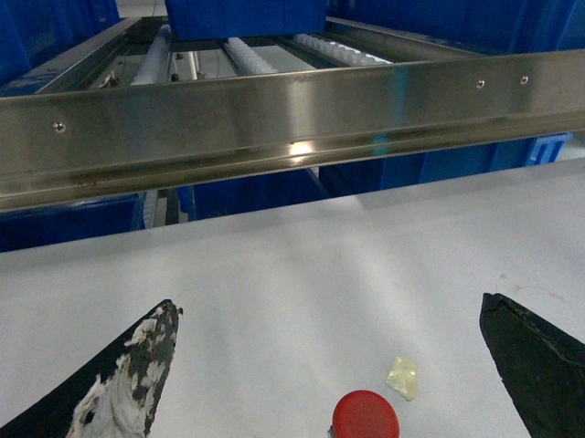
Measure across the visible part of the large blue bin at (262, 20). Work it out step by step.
True size ≈ 32.4 cm
Edges: (169, 20), (324, 20)
Size in pixels = 324 - 169 = 155 px
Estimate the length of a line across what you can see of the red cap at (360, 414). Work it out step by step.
True size ≈ 3.5 cm
Edges: (334, 414), (395, 414)
Size in pixels = 395 - 334 = 61 px
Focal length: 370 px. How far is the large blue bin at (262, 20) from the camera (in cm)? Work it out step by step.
Distance = focal length · true size / size in pixels = 370 · 32.4 / 155 = 77.3 cm
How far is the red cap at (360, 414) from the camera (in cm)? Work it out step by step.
Distance = focal length · true size / size in pixels = 370 · 3.5 / 61 = 21.2 cm
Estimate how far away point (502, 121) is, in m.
0.429
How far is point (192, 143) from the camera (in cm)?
34.5
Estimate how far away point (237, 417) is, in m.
0.282
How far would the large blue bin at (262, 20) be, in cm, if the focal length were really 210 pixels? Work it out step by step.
Distance = focal length · true size / size in pixels = 210 · 32.4 / 155 = 43.9 cm
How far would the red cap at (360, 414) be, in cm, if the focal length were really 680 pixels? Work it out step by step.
Distance = focal length · true size / size in pixels = 680 · 3.5 / 61 = 39.0 cm
